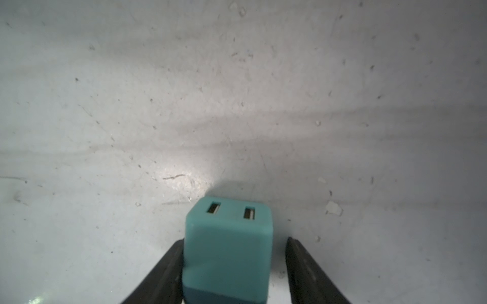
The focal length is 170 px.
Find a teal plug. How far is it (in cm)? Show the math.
Position in the image: (227, 252)
Edges: (183, 249), (271, 254)
Apparent span = sqrt((271 - 183)**2 + (254 - 249)**2) = 88 px
Actual span ~ 3.8 cm
Depth = focal length * actual span / apparent span = 170 * 3.8 / 88 = 7.3 cm
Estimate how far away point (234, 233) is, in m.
0.07
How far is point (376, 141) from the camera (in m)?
0.08
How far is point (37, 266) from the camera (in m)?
0.13
